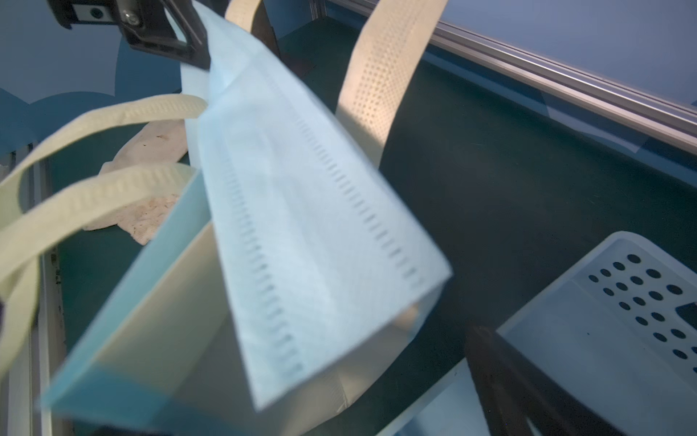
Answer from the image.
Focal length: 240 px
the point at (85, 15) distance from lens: 16.0 centimetres
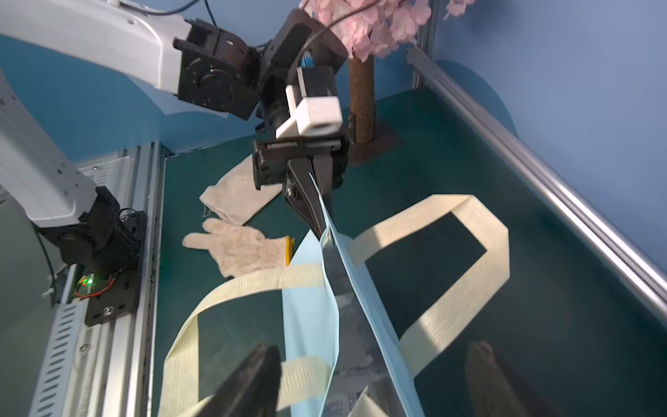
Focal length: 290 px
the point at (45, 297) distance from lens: 56.7 centimetres
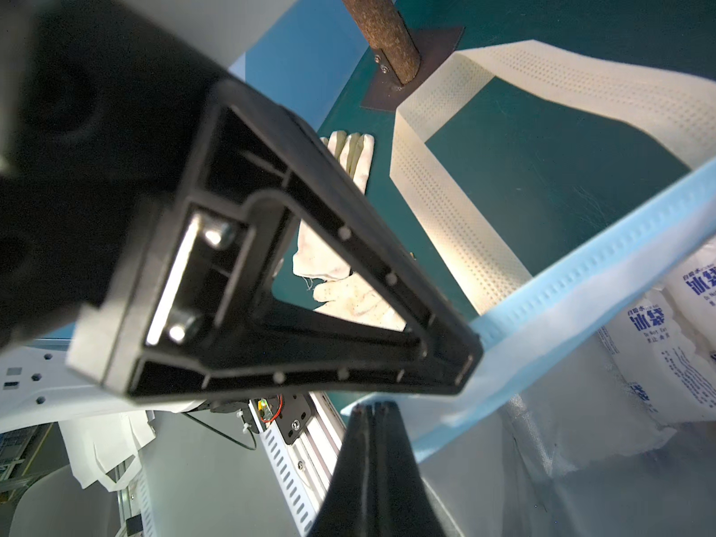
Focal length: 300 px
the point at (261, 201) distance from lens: 6.1 centimetres
